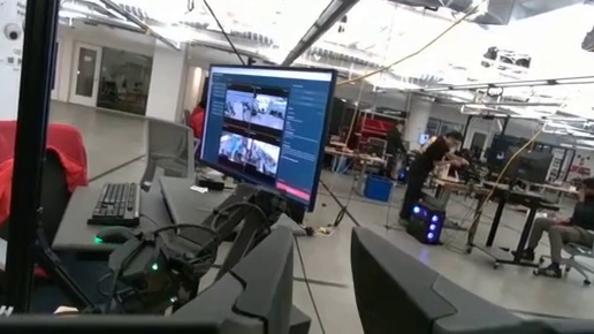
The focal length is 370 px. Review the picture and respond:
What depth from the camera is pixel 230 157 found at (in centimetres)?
143.1

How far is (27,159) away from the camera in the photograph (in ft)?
2.002

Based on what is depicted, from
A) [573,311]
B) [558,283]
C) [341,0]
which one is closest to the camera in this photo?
[341,0]

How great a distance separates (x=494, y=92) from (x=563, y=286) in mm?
2685

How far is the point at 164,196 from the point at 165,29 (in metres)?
4.336

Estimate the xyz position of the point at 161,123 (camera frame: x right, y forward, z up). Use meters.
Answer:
(-1.006, 2.741, 0.319)

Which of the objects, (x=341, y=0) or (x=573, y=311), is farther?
(x=573, y=311)

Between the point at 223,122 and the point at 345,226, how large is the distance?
3.755 m

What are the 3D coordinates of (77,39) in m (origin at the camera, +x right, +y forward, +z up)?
(-2.981, 4.981, 1.726)

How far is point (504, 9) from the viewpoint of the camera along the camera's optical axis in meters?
3.973

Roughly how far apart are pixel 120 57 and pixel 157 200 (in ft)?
14.257

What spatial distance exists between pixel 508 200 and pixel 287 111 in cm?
450.5

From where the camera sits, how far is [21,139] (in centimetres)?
60.3

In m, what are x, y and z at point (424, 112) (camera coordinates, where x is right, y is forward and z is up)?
(1.902, 5.660, 0.817)

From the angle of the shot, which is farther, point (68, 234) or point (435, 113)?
point (435, 113)

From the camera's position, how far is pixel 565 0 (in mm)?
3541

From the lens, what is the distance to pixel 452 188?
16.705 ft

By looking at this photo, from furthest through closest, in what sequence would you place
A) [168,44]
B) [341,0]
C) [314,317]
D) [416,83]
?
[416,83]
[168,44]
[341,0]
[314,317]

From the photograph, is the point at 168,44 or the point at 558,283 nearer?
the point at 558,283

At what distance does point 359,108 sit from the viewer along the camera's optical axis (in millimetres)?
5669

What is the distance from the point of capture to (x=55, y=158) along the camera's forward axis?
59.77 inches

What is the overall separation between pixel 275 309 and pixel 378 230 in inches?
201.11

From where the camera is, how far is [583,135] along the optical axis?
5169 mm
